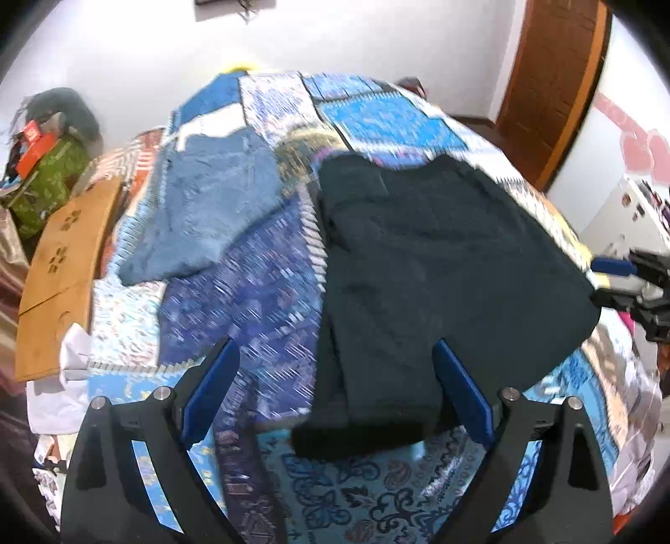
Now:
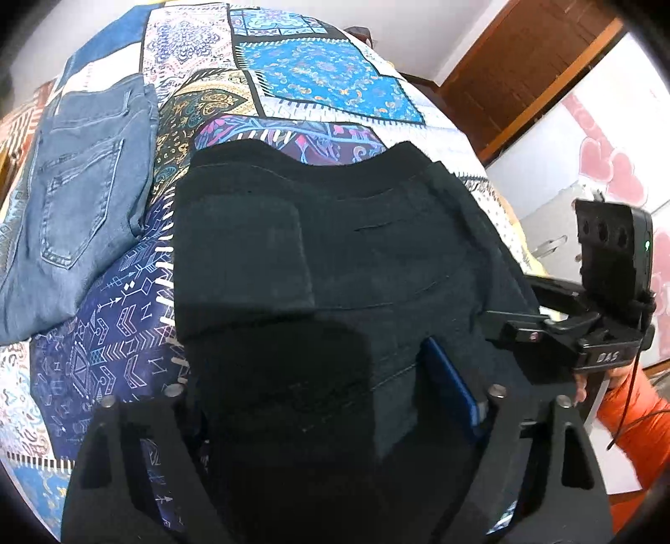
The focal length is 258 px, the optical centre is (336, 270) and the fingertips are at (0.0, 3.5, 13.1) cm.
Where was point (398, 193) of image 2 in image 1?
[439, 178]
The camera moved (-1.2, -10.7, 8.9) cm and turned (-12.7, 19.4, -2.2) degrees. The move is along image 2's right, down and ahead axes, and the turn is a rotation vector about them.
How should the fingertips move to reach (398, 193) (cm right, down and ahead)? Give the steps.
In image 1: (439, 178)
Lens distortion: too large to triangulate
Estimated depth ≈ 15.1 cm
Right of the camera ≈ 3.8 cm
Down from the camera ≈ -4.8 cm
From the fingertips = (right, down, depth) − fingertips = (3.8, -4.8, 15.1) − (0.0, 3.5, 13.1) = (3.8, -8.3, 2.0) cm
Is that point where the fingertips would close? no
